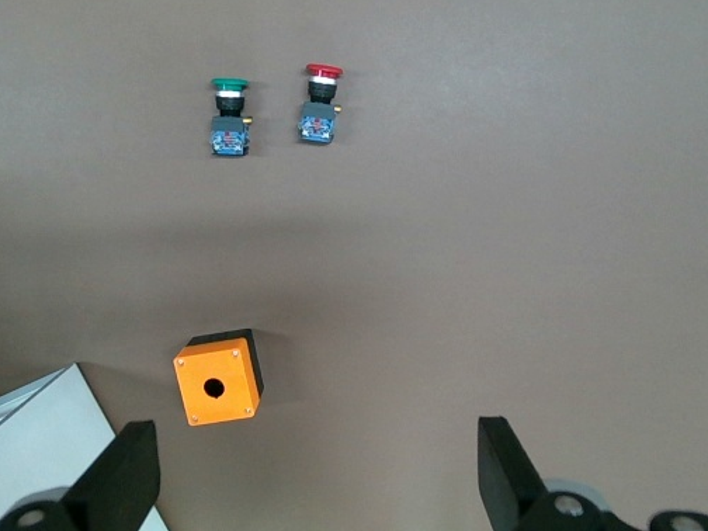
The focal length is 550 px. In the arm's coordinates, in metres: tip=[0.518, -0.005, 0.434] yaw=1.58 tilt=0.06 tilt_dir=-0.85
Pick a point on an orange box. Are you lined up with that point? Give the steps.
Orange box: at (218, 368)
Where the gripper would land: (357, 222)
Offset right in the picture ≈ -0.146 m
Offset up in the picture ≈ -0.146 m
Picture right, in the arm's axes = (cos(yaw), sin(yaw)) = (cos(1.58), sin(1.58)) = (-0.009, 1.000)
Picture up, in the arm's axes = (-sin(yaw), cos(yaw)) = (-1.000, -0.009)
Move = offset right × picture right + offset up × picture up = -0.146 × (-0.009, 1.000) + (-0.146) × (-1.000, -0.009) = (0.147, -0.145) m
New position = tip + move = (0.518, -0.005) + (0.147, -0.145) = (0.665, -0.150) m
Distance to move = √(0.147² + (-0.145)²) = 0.206 m
Lined up (within 0.02 m)? 0.206 ≥ 0.02, so no
